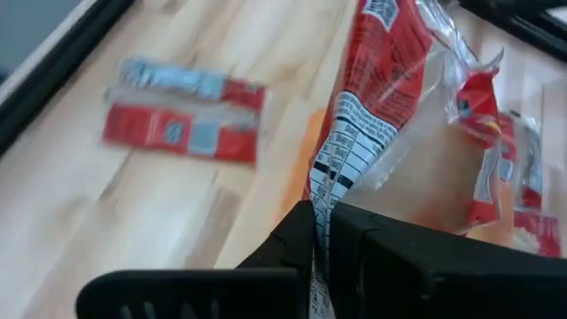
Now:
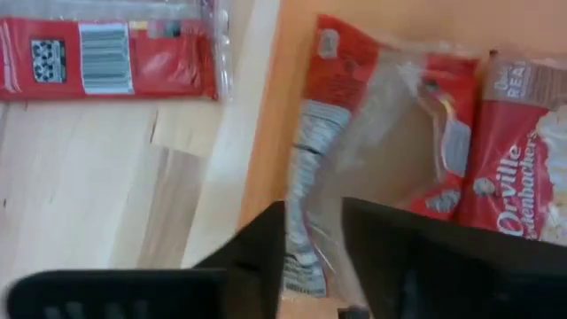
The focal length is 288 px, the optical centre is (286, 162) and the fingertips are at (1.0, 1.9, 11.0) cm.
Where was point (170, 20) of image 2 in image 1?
[240, 125]
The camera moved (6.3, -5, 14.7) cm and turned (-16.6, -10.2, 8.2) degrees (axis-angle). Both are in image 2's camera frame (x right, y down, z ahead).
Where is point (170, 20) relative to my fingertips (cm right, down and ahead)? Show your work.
Match in image 1: (240, 125)
Lens distortion: small
Corrected for the turn = (240, 125) rotated by (16.6, 10.2, -8.2) degrees = (279, 40)
Parallax in x = 279 - 170 = 109 px
Pixels from centre = 279 - 286 = -7 px
Depth = (focal length * move right - pixels from centre * move ahead) / parallax = (288 * 6.3 - (-7) * 14.7) / 109 = (1814.4 - (-102.9)) / 109 = 1917.3 / 109 = 17.6 cm
Right of the camera = (x - centre x) * depth / focal length = (170 - 286) * 17.6 / 288 = -7.1 cm
Down from the camera = (y - centre y) * depth / focal length = (20 - 162) * 17.6 / 288 = -8.7 cm
From the fingertips = (right, down, depth) - fingertips = (-7.1, -8.7, 17.6) - (1.0, 1.9, 11.0) = (-8.1, -10.6, 6.6) cm
Between the fingers? no
